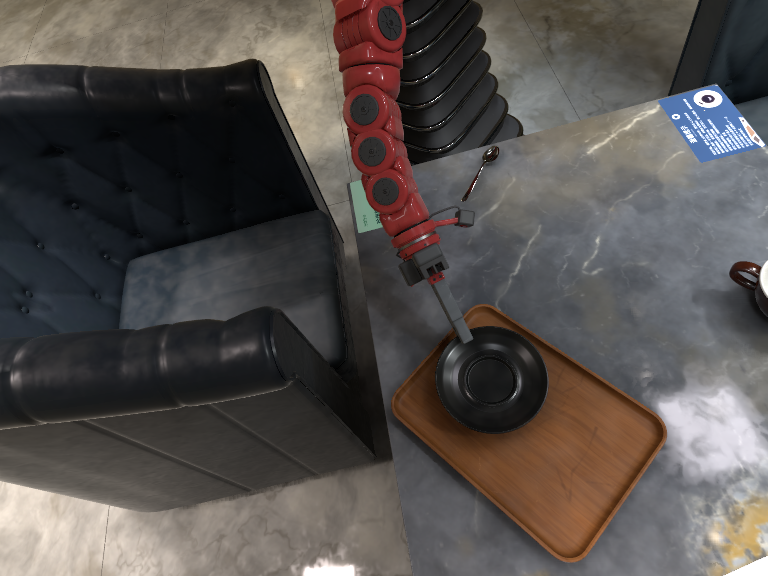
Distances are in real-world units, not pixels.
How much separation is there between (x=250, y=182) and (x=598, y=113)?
1375mm

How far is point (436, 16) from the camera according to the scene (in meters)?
1.172

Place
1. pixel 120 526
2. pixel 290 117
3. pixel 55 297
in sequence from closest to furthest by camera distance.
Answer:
pixel 55 297
pixel 120 526
pixel 290 117

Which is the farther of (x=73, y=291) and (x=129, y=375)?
(x=73, y=291)

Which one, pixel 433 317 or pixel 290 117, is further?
pixel 290 117

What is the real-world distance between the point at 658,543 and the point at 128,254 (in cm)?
142.1

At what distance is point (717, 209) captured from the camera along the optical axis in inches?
32.73

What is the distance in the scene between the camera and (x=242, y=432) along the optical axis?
1040 millimetres

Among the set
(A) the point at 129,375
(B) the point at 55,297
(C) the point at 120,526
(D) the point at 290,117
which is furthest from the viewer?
(D) the point at 290,117

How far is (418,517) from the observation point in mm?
691

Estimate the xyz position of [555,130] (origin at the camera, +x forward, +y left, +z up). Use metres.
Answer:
(0.985, -0.329, 0.302)

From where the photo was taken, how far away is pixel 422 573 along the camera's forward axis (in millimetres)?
657

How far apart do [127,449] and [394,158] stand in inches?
30.31

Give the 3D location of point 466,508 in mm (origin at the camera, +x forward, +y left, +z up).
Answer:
(685, -110, -294)

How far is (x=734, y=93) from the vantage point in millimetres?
1328

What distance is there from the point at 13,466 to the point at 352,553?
818mm

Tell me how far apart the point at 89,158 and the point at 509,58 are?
173.6 cm

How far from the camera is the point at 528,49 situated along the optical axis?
7.299ft

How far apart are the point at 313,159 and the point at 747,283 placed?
5.646 feet

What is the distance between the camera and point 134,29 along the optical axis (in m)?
3.005

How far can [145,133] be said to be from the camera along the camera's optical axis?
3.884 feet

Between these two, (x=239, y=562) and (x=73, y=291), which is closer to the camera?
(x=73, y=291)

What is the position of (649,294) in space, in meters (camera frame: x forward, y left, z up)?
(0.783, -0.404, -0.010)
